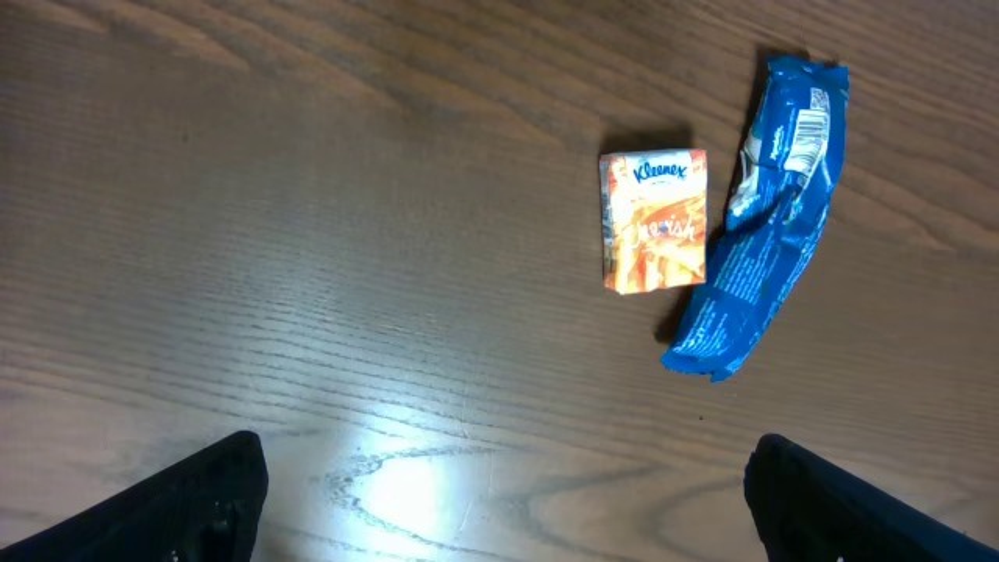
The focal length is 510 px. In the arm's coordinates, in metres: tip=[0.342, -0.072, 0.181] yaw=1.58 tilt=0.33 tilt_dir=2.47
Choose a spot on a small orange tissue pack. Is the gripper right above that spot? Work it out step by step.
Small orange tissue pack: at (653, 181)
Going straight down, the gripper lands at: (425, 275)
Gap right in the picture ≈ 0.114 m
Gap up in the picture ≈ 0.053 m
Picture right, in the arm's axes = (cos(yaw), sin(yaw)) = (cos(1.58), sin(1.58)) = (-0.009, 1.000)
Picture up, in the arm's axes = (-sin(yaw), cos(yaw)) = (-1.000, -0.009)
Move = gap right · picture right + gap up · picture up = 0.114 · (-0.009, 1.000) + 0.053 · (-1.000, -0.009) = (-0.054, 0.114) m
Target = tip + move = (0.342, -0.072) + (-0.054, 0.114) = (0.288, 0.042) m
Distance to move = √((-0.054)² + 0.114²) = 0.126 m
Lined up (within 0.02 m)? 0.126 ≥ 0.02, so no
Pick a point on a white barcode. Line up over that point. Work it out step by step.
White barcode: at (809, 141)
Going straight down, the gripper lands at: (425, 275)
Gap right in the picture ≈ 0.204 m
Gap up in the picture ≈ 0.076 m
Picture right, in the arm's axes = (cos(yaw), sin(yaw)) = (cos(1.58), sin(1.58)) = (-0.009, 1.000)
Picture up, in the arm's axes = (-sin(yaw), cos(yaw)) = (-1.000, -0.009)
Move = gap right · picture right + gap up · picture up = 0.204 · (-0.009, 1.000) + 0.076 · (-1.000, -0.009) = (-0.078, 0.203) m
Target = tip + move = (0.342, -0.072) + (-0.078, 0.203) = (0.264, 0.131) m
Distance to move = √((-0.078)² + 0.203²) = 0.217 m
Already lined up (within 0.02 m)? 0.217 ≥ 0.02, so no
